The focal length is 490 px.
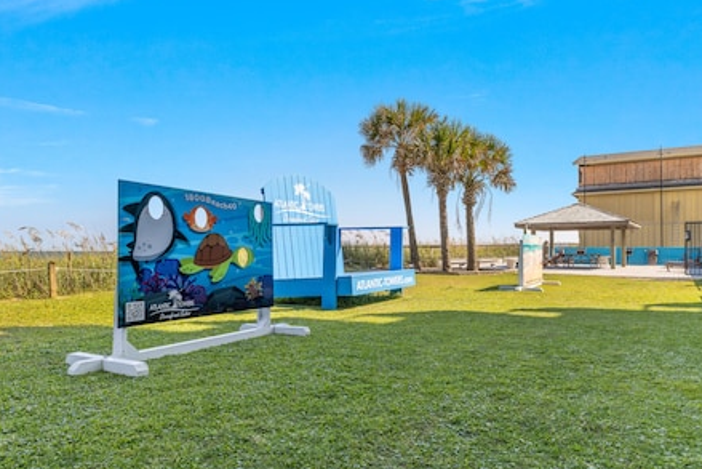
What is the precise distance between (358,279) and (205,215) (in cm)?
347

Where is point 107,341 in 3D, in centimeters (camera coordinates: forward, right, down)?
(496, -233, 105)

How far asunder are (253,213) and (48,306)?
5.17 m

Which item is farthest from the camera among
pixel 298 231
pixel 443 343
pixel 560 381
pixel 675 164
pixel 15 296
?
pixel 675 164

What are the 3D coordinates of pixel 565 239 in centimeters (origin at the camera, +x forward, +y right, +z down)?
(2784, 1273, 30)

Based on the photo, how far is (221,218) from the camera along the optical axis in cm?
437

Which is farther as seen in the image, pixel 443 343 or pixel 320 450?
pixel 443 343

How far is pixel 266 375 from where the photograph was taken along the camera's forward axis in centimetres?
346

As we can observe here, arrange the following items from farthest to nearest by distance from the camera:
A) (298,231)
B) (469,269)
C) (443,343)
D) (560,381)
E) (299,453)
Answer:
(469,269) → (298,231) → (443,343) → (560,381) → (299,453)

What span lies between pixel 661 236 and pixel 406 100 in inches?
639

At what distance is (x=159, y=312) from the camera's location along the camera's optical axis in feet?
12.4

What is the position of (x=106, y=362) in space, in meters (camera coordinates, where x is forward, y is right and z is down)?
(3.71, -1.76, 0.94)

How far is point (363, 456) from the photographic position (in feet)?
6.56

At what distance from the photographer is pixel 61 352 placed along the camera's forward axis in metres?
4.36

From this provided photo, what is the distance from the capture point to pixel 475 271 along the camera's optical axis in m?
16.8

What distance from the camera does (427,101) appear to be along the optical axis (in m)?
18.2

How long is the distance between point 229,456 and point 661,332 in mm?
4647

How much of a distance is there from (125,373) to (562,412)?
2904 millimetres

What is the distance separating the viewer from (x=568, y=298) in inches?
335

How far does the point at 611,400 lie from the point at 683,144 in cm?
2841

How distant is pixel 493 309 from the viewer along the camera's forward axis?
7.00 meters

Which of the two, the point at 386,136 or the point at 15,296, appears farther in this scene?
the point at 386,136

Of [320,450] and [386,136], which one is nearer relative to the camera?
[320,450]
